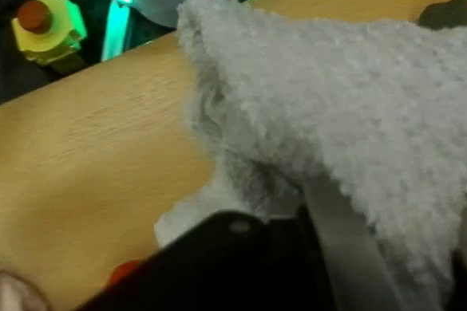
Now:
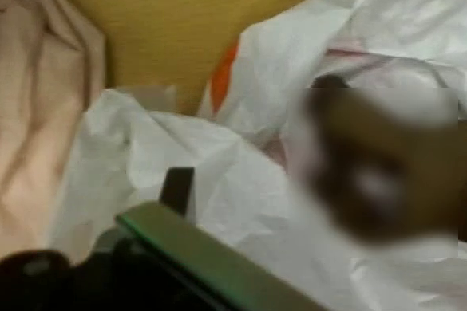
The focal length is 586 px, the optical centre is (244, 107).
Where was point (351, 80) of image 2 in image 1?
out of view
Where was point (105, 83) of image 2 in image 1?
out of view
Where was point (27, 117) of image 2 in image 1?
out of view
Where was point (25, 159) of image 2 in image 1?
out of view
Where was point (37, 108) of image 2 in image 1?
out of view
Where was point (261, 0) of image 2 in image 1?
out of view
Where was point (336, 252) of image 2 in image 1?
out of view
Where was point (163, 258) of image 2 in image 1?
on the gripper
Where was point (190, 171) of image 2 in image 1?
on the gripper
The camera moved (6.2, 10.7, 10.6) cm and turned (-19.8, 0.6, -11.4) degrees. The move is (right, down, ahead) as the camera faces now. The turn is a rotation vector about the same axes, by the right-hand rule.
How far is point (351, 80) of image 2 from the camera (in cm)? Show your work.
Match in image 1: out of view, so can't triangulate
Estimated depth ~ 39.0 cm
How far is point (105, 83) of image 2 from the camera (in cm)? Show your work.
Match in image 1: out of view, so can't triangulate
Estimated depth ~ 42.5 cm
